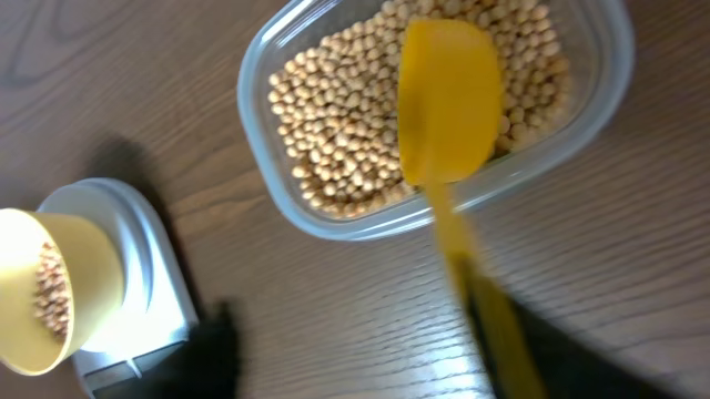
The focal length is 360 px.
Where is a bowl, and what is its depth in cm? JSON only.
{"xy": [33, 350], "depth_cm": 27.1}
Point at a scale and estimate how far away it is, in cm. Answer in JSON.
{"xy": [144, 334], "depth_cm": 29.5}
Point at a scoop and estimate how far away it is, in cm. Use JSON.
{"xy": [449, 111], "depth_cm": 13.2}
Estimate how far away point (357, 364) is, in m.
0.25
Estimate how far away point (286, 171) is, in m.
0.18
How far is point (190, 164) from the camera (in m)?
0.30
